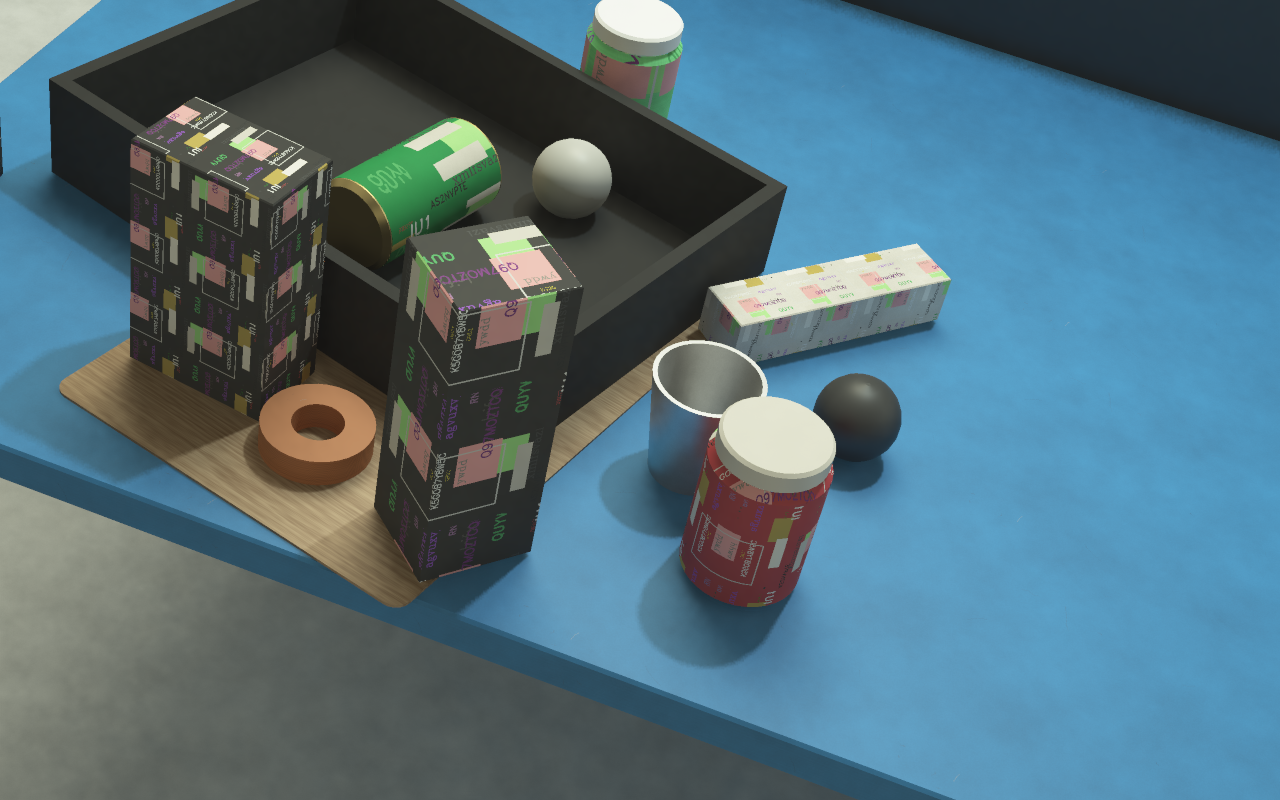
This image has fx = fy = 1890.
Taking depth into account, the roll of tape at (310, 453) and the ball at (571, 178) are 0.32 m apart.
From the lens, the ball at (571, 178) is about 1.32 m away.
The true width of the ball at (571, 178) is 0.06 m.
A ruler laid along the jar at (757, 501) would read about 0.12 m.
